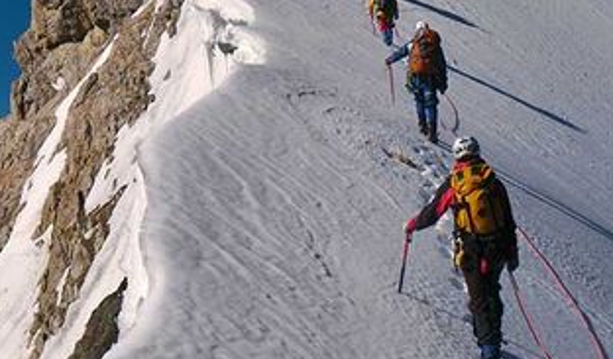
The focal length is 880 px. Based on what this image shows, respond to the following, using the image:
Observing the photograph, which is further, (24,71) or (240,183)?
(24,71)

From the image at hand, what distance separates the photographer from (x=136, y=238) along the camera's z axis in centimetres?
821

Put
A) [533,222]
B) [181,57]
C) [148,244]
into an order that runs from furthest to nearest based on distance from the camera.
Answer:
[181,57] > [533,222] > [148,244]

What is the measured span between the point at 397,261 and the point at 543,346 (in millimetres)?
1532

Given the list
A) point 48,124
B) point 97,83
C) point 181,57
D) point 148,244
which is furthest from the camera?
point 48,124

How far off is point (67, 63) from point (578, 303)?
25.4 meters

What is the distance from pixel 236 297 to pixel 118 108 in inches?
451

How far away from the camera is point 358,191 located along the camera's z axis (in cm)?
1030

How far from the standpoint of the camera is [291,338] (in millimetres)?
7161

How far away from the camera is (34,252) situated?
18.6 metres

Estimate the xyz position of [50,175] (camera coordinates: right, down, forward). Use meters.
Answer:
(-6.32, -0.09, 21.40)

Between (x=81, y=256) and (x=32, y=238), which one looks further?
(x=32, y=238)

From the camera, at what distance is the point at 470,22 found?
21151 millimetres

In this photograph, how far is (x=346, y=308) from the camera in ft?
25.6

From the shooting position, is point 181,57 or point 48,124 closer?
point 181,57

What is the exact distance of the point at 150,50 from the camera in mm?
18963

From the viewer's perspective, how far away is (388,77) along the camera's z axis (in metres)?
15.2

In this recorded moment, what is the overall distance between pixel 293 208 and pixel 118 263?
2.33 metres

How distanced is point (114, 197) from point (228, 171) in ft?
13.4

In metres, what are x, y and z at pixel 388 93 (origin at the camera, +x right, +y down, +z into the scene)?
(1.32, -1.42, 14.48)

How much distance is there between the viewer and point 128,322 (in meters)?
7.92

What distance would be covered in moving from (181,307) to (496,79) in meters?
12.3

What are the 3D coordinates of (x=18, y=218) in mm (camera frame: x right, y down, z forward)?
(-7196, 989, 21713)
